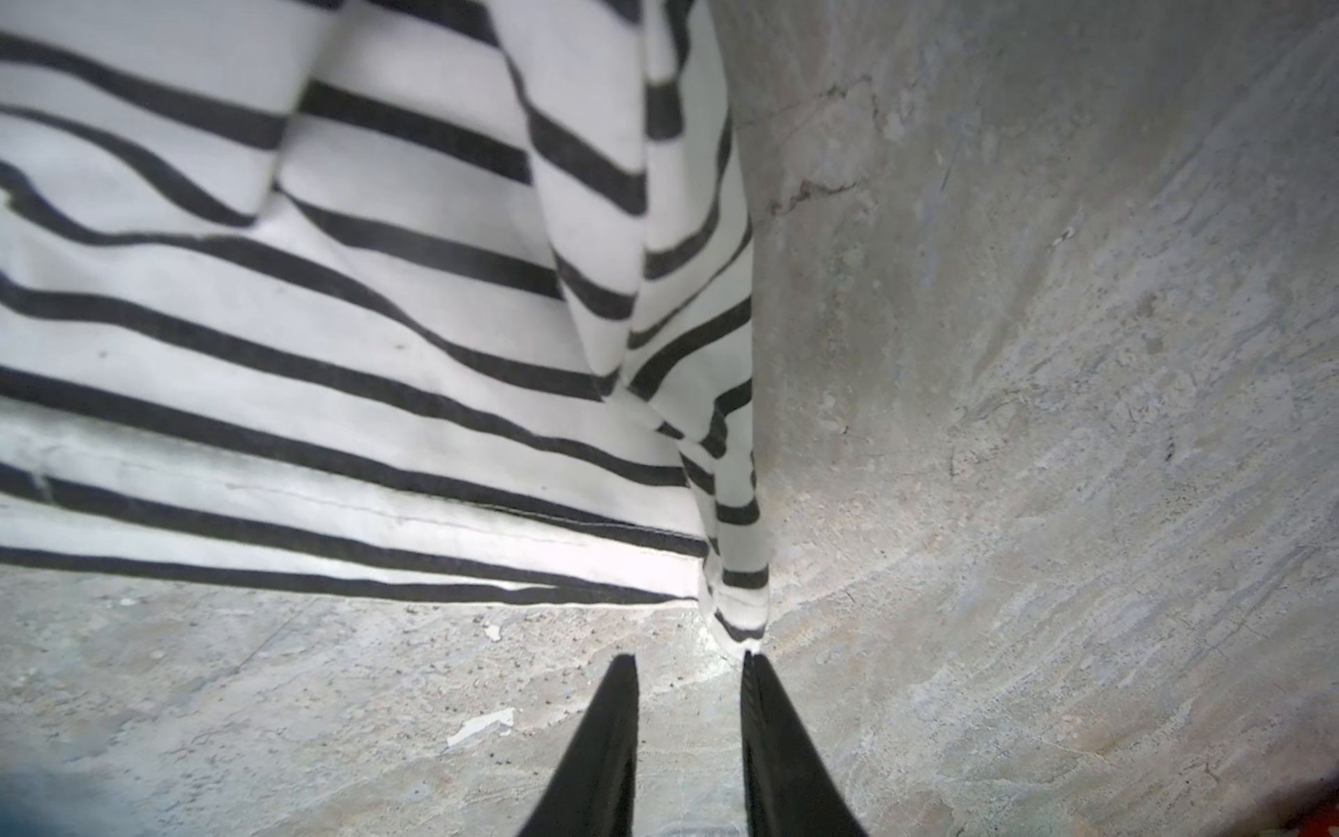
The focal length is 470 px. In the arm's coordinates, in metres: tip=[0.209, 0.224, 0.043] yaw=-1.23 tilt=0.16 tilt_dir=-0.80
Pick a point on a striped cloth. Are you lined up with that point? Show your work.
Striped cloth: at (379, 234)
Spot straight below the gripper: (659, 550)
Gap right in the image ≈ -0.052 m
Gap up in the image ≈ 0.079 m
Image right, in the arm's axes = (cos(yaw), sin(yaw)) = (cos(-1.23), sin(-1.23)) = (0.334, -0.942)
Image up, in the arm's axes = (-sin(yaw), cos(yaw)) = (0.942, 0.334)
Move = gap right × image right + gap up × image up = -0.052 × (0.334, -0.942) + 0.079 × (0.942, 0.334) = (0.057, 0.075) m
New position = tip + move = (0.209, 0.224) + (0.057, 0.075) = (0.266, 0.299) m
Distance to move = √(0.057² + 0.075²) = 0.094 m
Lined up (within 0.02 m)? 0.094 ≥ 0.02, so no
